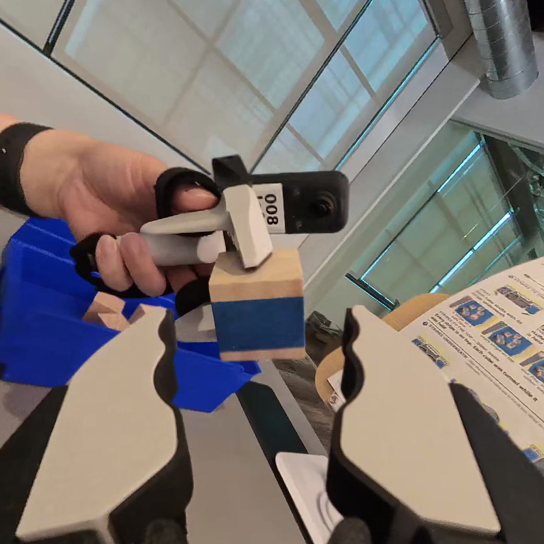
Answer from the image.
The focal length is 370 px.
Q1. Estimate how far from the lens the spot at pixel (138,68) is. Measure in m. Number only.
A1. 2.57

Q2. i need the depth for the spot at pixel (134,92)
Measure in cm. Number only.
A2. 263

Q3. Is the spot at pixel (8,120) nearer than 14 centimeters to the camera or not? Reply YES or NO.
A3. NO

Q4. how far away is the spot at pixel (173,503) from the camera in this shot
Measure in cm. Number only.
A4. 7

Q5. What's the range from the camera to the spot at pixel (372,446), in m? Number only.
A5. 0.07

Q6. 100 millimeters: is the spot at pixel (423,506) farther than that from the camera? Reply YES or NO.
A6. NO

